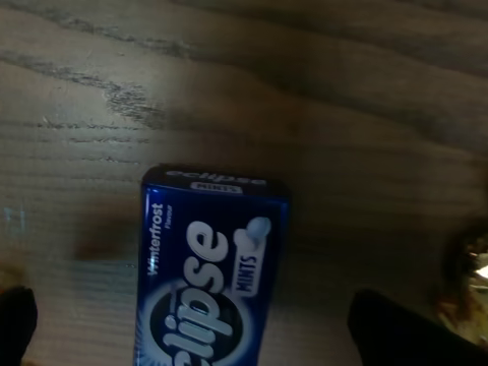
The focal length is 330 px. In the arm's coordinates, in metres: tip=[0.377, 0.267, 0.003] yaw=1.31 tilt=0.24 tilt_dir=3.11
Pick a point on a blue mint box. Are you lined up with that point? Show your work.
Blue mint box: pixel (211, 268)
Where the gripper would land: (198, 288)
Gap right in the image ≈ 0.004 m
Gap up in the image ≈ 0.011 m
Image right, in the arm's axes = (cos(yaw), sin(yaw)) = (cos(1.31), sin(1.31)) = (0.258, 0.966)
Image up, in the arm's axes = (-sin(yaw), cos(yaw)) = (-0.966, 0.258)
Move = gap right × image right + gap up × image up = 0.004 × (0.258, 0.966) + 0.011 × (-0.966, 0.258) = (-0.010, 0.007) m
New position = tip + move = (0.377, 0.267) + (-0.010, 0.007) = (0.367, 0.274) m
Length of the move = √((-0.010)² + 0.007²) = 0.012 m
Lined up (within 0.02 m)? 0.012 < 0.02, so yes
